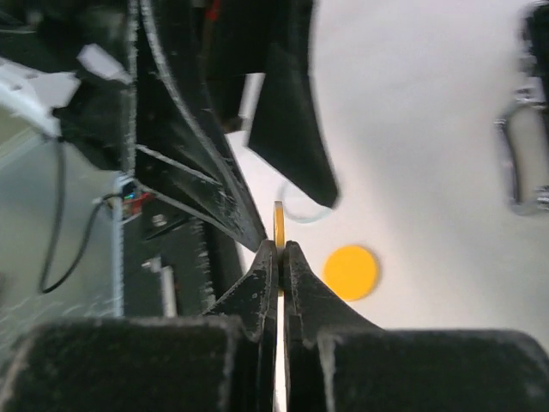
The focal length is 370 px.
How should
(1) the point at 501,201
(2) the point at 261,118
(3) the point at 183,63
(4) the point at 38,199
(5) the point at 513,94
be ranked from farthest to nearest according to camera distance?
(4) the point at 38,199
(5) the point at 513,94
(1) the point at 501,201
(2) the point at 261,118
(3) the point at 183,63

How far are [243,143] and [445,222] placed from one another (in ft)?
0.85

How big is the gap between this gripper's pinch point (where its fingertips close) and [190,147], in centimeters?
6.9

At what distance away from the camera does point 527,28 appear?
1.034 ft

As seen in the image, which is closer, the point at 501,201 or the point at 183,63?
the point at 183,63

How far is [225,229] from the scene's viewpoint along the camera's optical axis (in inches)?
7.39

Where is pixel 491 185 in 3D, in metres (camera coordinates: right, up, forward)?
(0.184, 0.017, 0.307)

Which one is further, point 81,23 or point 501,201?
point 501,201

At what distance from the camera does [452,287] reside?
0.29m

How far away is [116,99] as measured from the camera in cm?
40.5

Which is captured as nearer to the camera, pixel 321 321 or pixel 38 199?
pixel 321 321

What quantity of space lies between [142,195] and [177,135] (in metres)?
0.34

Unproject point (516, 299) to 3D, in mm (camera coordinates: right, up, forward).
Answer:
(177, -69, 262)

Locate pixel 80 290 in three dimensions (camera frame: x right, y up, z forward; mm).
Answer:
(-247, -108, 476)

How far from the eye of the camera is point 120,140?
1.306ft

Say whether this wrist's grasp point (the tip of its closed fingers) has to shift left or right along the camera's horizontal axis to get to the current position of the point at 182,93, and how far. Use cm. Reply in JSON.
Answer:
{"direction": "left", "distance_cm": 4.2}

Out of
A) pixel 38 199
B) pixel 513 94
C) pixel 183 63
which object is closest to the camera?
pixel 183 63

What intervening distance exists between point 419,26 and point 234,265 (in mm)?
347

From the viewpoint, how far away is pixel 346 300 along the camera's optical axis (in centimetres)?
31.7

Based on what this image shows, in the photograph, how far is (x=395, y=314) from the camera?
11.65 inches

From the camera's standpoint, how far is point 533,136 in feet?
1.01

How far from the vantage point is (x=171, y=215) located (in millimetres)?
453

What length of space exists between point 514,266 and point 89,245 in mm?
494

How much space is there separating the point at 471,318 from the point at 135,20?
0.936 feet

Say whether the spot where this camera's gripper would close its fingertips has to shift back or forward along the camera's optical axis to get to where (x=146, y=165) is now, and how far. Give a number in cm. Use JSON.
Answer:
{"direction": "forward", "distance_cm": 4.2}

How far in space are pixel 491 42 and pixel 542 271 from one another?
24.3 centimetres

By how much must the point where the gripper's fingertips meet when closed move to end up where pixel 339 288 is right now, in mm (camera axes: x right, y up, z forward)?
(54, -56, 174)
